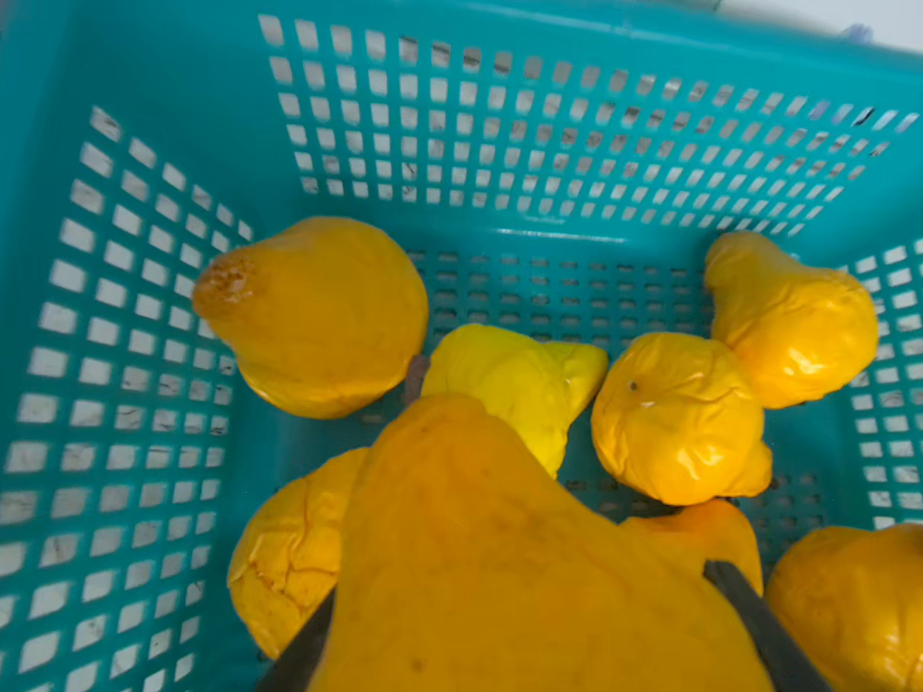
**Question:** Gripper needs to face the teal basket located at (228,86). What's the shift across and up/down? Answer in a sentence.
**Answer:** For a straight-on approach to the teal basket, shift the end effector 3.9 inches left and 2.9 inches up.

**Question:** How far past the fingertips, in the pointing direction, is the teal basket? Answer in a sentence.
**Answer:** Measured along the approach axis, the fingertips are short of the teal basket by 4.7 inches.

